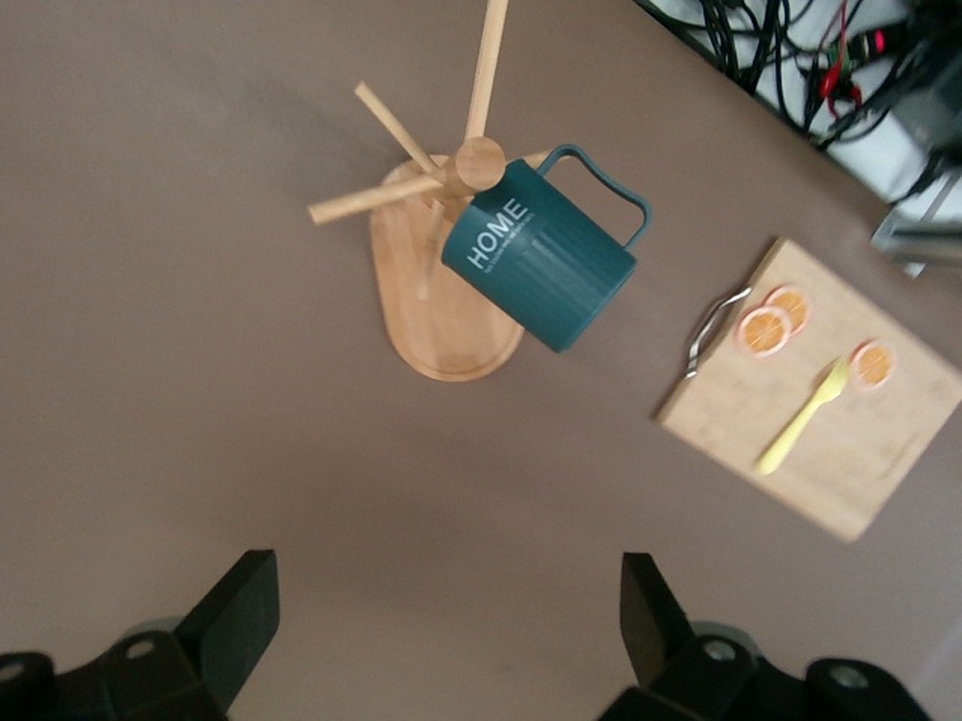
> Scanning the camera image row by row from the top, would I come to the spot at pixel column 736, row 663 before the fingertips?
No.
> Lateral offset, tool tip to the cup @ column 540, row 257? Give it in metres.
Right by 0.041 metres.
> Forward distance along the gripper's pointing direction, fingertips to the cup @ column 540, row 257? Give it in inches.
Roughly 6.8 inches.
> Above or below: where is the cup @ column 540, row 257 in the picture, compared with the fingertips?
Above.
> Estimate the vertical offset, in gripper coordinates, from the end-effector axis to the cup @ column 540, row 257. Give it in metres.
Up by 0.109 metres.
